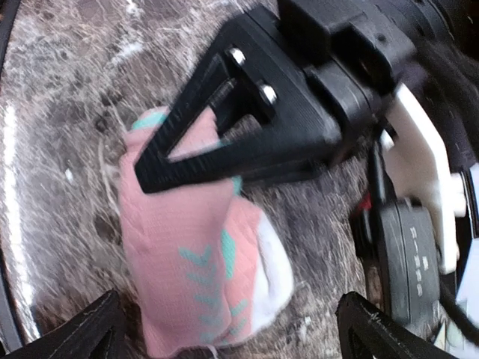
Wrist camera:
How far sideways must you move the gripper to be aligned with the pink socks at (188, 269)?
Left 0.7in
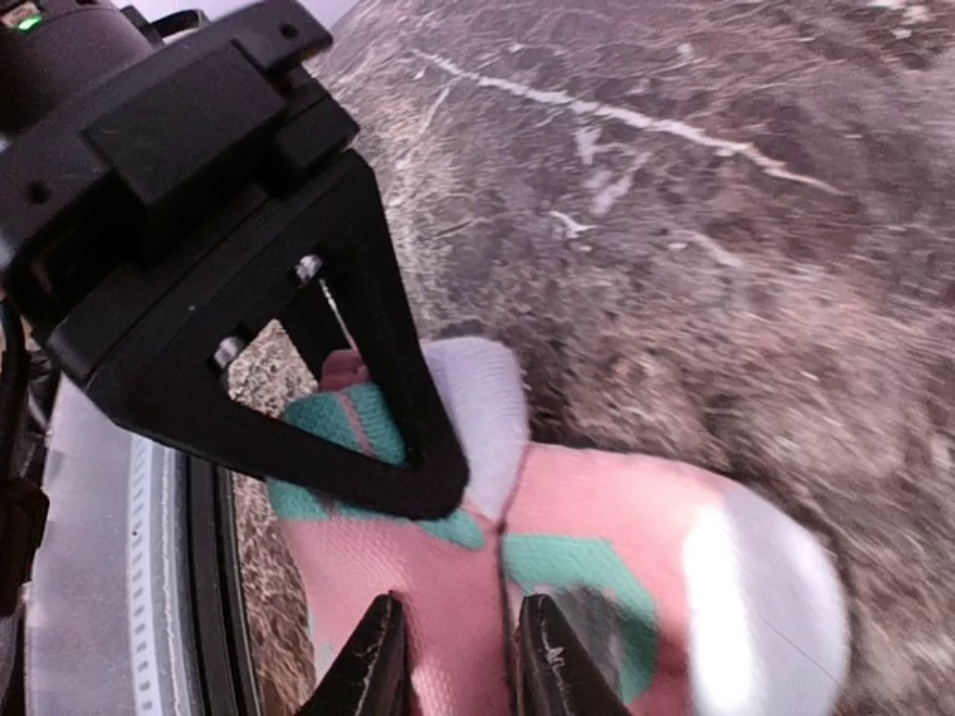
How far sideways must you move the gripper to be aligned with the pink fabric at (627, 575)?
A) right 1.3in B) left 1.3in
A
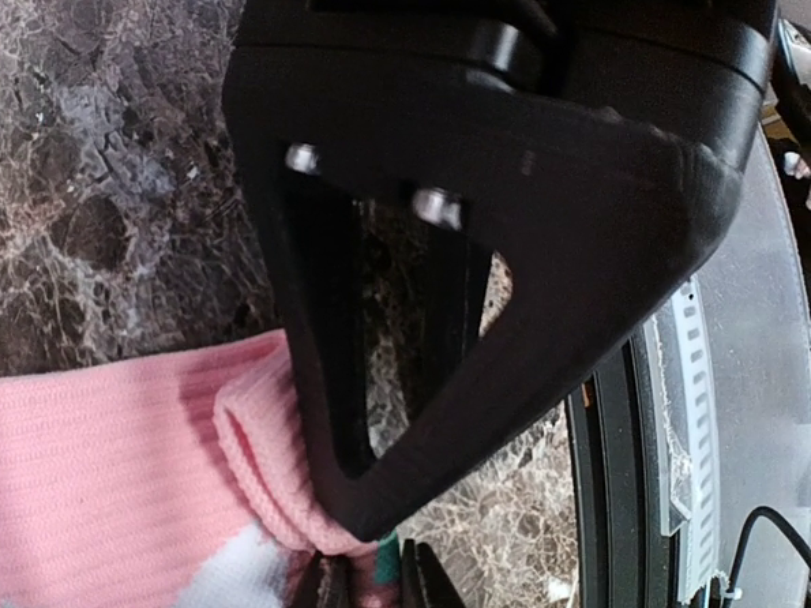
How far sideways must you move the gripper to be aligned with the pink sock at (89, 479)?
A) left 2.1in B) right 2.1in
A
